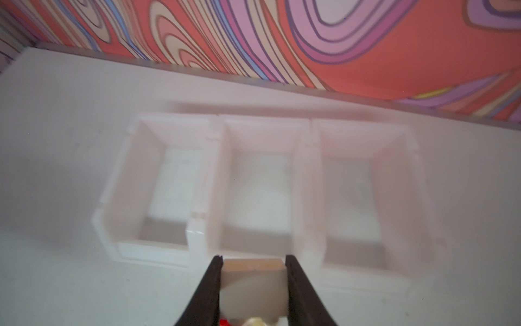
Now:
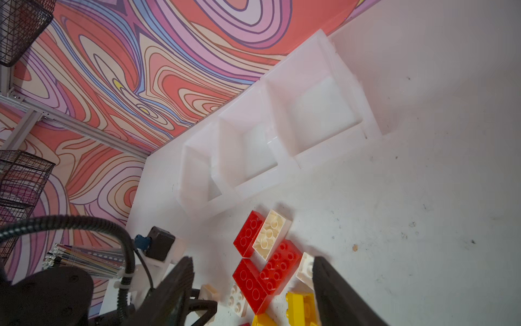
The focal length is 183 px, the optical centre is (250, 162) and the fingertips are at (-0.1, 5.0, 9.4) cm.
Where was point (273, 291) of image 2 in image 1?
out of view
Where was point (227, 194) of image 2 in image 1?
[194, 254]
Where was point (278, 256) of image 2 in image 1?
out of view
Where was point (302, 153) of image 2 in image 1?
[337, 269]
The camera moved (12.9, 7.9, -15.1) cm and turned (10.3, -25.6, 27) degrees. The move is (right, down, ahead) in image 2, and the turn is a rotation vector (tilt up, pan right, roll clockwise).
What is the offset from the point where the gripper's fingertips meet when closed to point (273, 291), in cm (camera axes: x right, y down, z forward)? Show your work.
In image 1: out of view, so can't triangulate
Estimated depth ≈ 24.8 cm
Right of the camera ≈ 3.2 cm
Down from the camera ≈ 16.5 cm
Offset = (right, down, depth) - fingertips = (3.2, 16.5, 24.8) - (-0.1, 5.0, 9.4) = (3.3, 11.5, 15.4) cm
Between the fingers? no
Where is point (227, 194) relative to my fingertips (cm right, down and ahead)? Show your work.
In image 1: (194, 254)
Lens distortion: small
With the camera's turn undone = (194, 254) rotated by (-10.3, 25.6, -27) degrees = (337, 299)
Shift in x = 337 - 227 = 110 px
Pixels from centre = 337 - 250 = 87 px
Depth = (focal length * move right - pixels from centre * move ahead) / shift = (183 * 12.9 - 87 * (-15.1)) / 110 = (2360.7 - (-1313.7)) / 110 = 3674.4 / 110 = 33.4 cm
Right of the camera ≈ -4.2 cm
Down from the camera ≈ 5.4 cm
Offset = (right, down, depth) - fingertips = (-4.2, 5.4, 33.4) - (-0.1, 5.0, 9.4) = (-4.1, 0.4, 24.0) cm
Between the fingers? no
